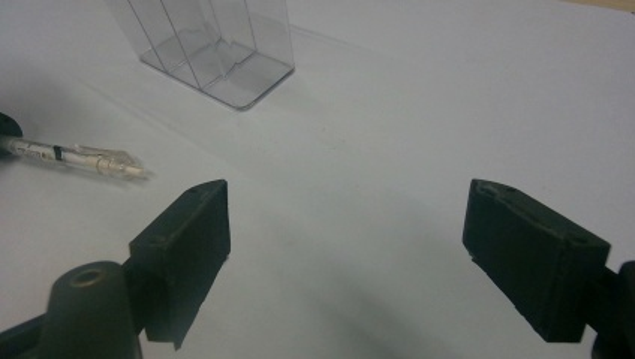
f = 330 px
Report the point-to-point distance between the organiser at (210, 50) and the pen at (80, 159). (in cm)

~10.4 centimetres

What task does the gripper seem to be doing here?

It may be about to pick up the pen and put it in the clear container, though nothing is being held between its fingers yet.

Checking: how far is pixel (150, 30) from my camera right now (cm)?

~22.3 centimetres

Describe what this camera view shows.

Two dark gripper fingers stand open over a plain white surface. A clear pen lies on the left, with its far end running out of view beside something dark at the edge. A clear plastic container with dividers stands near the top left.

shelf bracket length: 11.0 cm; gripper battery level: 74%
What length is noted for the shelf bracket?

The shelf bracket's noted length is 11.0 cm.

